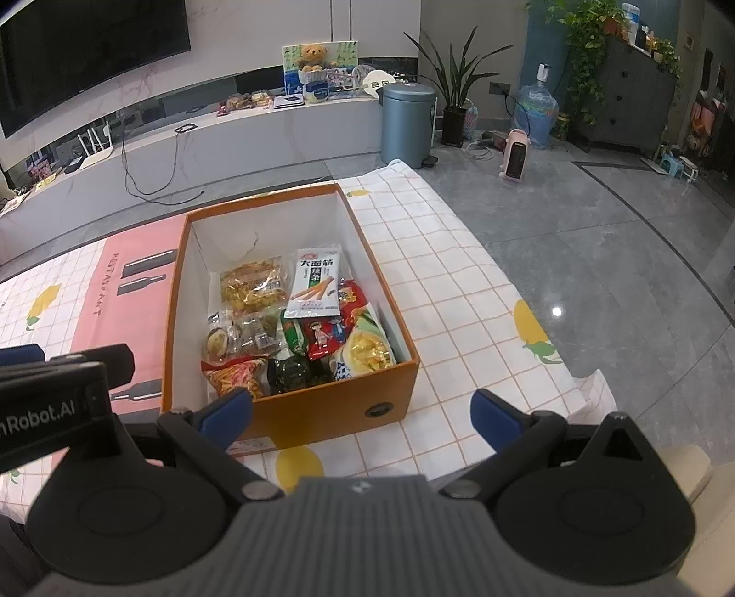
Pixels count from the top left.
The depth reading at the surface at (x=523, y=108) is 5.6 feet.
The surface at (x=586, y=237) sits 4.0 feet from the camera.
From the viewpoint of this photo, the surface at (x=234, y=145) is 4.5 feet away.
